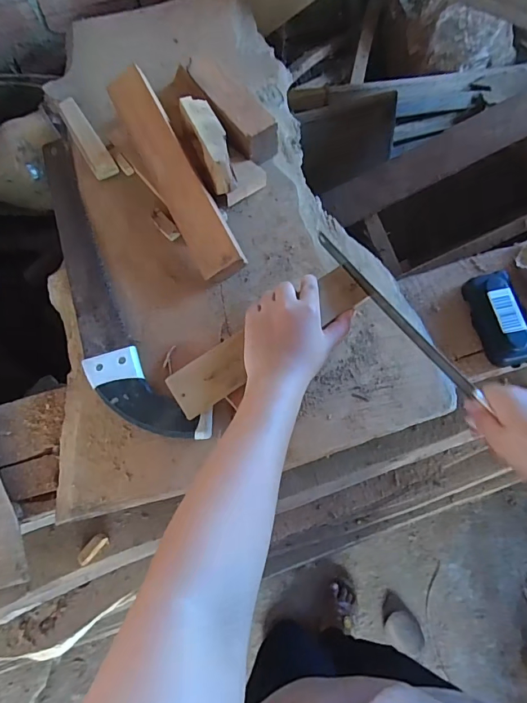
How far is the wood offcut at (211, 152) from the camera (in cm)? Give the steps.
Endpoints: (187, 96), (232, 191)
Physical size: about 13.1 cm
Apparent size = sqrt((232 - 187)^2 + (191 - 96)^2) = 105 px
Focal length: about 430 px
Distance from the camera = focal length * physical size / apparent size = 430 * 13.1 / 105 = 53.6 cm
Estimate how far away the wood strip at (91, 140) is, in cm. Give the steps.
Endpoints: (62, 100), (110, 178)
Physical size: about 13.1 cm
Apparent size = sqrt((110 - 62)^2 + (178 - 100)^2) = 92 px
Distance from the camera = focal length * physical size / apparent size = 430 * 13.1 / 92 = 61.2 cm
